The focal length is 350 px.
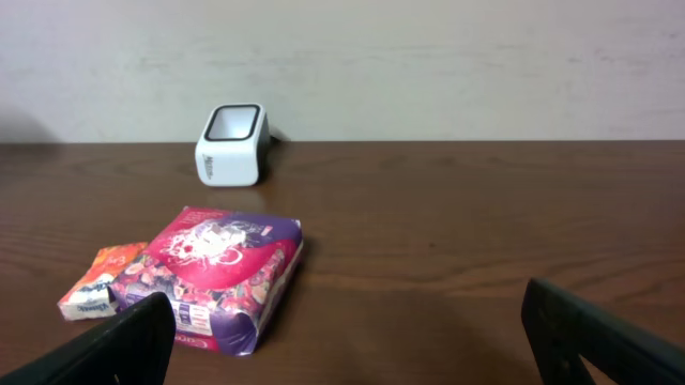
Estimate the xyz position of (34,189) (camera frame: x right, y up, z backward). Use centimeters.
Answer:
(-45.9, 0.2, -51.8)

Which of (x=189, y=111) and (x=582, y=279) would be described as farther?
(x=189, y=111)

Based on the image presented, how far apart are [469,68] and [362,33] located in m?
0.169

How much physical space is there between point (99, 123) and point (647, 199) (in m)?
0.854

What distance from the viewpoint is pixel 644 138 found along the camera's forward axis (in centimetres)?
54.2

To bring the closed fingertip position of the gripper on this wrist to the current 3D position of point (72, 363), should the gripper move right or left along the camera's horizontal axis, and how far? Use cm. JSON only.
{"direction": "left", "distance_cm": 4.8}

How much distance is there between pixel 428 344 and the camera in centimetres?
26.4

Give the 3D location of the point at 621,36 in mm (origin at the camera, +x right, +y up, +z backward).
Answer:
(391, 214, -477)

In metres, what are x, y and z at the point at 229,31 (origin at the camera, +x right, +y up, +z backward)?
(-0.168, 0.245, -0.529)

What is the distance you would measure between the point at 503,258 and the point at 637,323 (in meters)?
0.107

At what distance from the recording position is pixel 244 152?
459 mm

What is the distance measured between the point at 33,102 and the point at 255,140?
486 millimetres

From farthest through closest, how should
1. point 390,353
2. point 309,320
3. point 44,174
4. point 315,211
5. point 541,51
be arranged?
point 44,174 → point 541,51 → point 315,211 → point 309,320 → point 390,353

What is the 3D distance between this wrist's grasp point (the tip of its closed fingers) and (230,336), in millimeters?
183

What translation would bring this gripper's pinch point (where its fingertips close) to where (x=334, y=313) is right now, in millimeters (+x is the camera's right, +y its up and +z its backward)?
(-4, -69, -199)

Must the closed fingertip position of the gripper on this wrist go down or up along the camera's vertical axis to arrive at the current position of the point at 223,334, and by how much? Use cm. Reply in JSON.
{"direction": "down", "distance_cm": 6.7}

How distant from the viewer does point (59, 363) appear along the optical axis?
61 mm

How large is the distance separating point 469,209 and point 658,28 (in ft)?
1.228

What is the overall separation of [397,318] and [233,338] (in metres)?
0.130

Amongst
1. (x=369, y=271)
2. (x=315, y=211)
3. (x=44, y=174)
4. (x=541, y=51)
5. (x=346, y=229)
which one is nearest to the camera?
(x=369, y=271)

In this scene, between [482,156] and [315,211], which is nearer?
[315,211]

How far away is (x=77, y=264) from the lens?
0.368 metres

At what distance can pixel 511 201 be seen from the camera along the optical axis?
419 millimetres

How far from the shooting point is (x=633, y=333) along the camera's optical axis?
0.211ft

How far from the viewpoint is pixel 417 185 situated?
464 mm

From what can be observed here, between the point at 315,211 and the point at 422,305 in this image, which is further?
the point at 315,211

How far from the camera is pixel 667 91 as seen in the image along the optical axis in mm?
506
